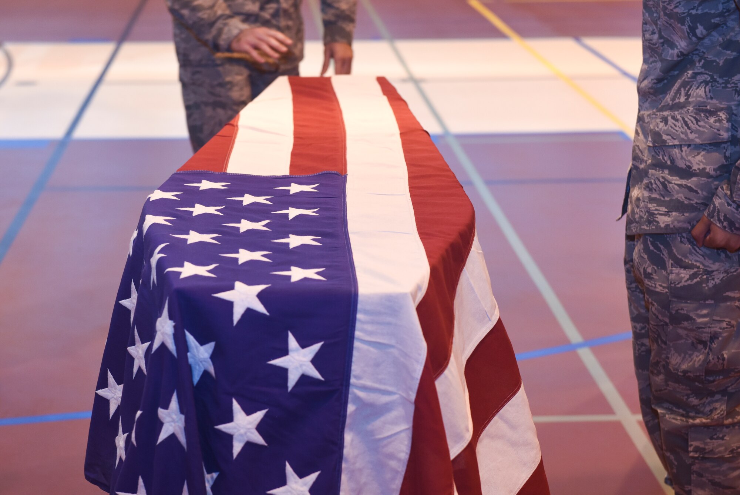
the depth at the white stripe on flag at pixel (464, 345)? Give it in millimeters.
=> 2112 millimeters.
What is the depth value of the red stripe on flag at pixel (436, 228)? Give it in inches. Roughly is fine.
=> 83 inches.
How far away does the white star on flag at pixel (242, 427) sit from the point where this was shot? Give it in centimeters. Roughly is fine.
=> 189 centimeters.
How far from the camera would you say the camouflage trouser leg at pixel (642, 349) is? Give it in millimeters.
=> 2614 millimeters.
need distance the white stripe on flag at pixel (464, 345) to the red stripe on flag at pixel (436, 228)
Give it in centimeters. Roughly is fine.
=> 22 centimeters.
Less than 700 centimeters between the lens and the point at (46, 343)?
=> Yes.
